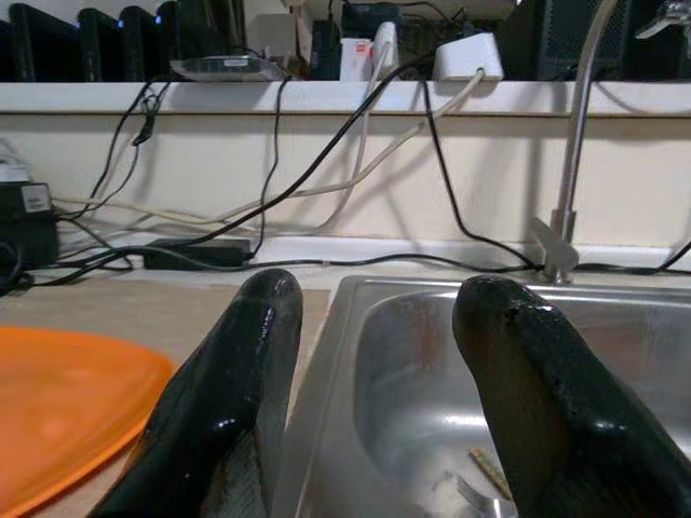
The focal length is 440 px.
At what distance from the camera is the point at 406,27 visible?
1.842 feet

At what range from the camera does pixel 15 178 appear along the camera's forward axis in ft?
1.829

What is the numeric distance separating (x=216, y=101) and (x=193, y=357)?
21.81 inches

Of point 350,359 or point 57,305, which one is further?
point 57,305

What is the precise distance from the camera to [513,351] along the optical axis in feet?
0.239

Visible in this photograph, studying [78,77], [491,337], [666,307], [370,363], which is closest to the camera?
[491,337]

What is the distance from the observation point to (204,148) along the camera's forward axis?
0.593 m

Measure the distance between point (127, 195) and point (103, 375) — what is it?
414mm

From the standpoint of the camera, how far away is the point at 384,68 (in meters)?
0.538

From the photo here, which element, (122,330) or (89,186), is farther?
(89,186)

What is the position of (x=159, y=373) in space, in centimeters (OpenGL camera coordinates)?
(-11.6, -7.5, -26.6)

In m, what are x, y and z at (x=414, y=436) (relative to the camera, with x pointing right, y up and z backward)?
(0.078, -0.212, -0.495)

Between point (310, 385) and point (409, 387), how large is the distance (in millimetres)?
250

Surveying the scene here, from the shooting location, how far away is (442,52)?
50.5cm

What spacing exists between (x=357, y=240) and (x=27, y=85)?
1.646 feet

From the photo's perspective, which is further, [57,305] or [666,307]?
[666,307]

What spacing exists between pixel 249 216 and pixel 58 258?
0.293 metres

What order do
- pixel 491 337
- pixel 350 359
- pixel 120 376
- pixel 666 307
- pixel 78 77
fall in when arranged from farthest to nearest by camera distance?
pixel 78 77, pixel 666 307, pixel 350 359, pixel 120 376, pixel 491 337

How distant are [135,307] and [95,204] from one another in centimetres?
27.3

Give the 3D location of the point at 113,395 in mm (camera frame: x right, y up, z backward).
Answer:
(-136, -84, -251)

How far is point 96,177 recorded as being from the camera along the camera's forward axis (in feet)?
2.035

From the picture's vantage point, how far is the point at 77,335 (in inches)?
12.93

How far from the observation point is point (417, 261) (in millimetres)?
599
